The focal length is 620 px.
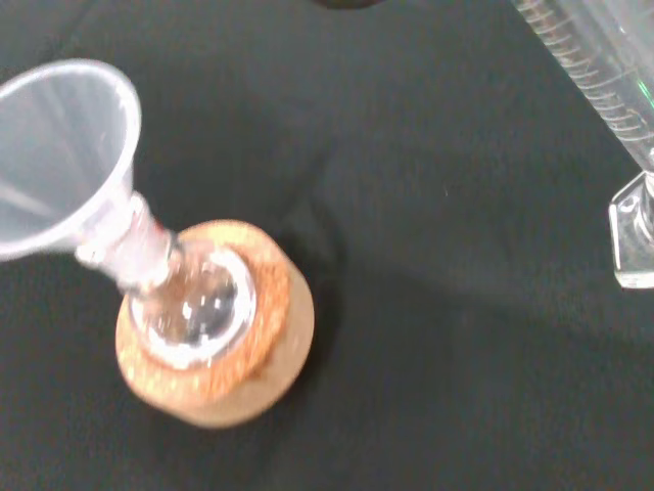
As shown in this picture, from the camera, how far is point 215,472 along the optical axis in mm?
252

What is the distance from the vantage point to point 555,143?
0.275m

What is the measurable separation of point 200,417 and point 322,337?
5.9cm

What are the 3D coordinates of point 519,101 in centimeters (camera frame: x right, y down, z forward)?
(8.8, -6.8, 29.3)

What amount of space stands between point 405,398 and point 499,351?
0.040 m

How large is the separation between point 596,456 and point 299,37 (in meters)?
0.270

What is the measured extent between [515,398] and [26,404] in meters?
0.226

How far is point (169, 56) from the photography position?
400 mm

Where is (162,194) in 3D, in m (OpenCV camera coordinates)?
(-0.091, -0.028, 0.342)

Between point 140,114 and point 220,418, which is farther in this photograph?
point 140,114

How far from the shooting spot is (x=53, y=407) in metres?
0.295

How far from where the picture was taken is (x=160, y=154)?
358 mm

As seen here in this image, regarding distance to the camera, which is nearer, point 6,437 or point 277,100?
point 6,437

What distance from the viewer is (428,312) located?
0.839 ft

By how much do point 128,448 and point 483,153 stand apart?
20.4 centimetres

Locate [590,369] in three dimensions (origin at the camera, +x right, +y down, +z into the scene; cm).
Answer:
(9.3, 4.4, 22.4)

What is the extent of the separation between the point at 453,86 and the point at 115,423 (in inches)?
8.83

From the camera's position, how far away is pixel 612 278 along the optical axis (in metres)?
0.238

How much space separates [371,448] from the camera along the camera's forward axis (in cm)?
23.6

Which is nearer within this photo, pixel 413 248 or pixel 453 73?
pixel 413 248

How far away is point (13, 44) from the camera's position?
47.0 centimetres

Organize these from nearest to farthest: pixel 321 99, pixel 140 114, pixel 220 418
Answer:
pixel 220 418, pixel 321 99, pixel 140 114

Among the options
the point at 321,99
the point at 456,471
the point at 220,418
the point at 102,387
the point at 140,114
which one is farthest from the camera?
the point at 140,114
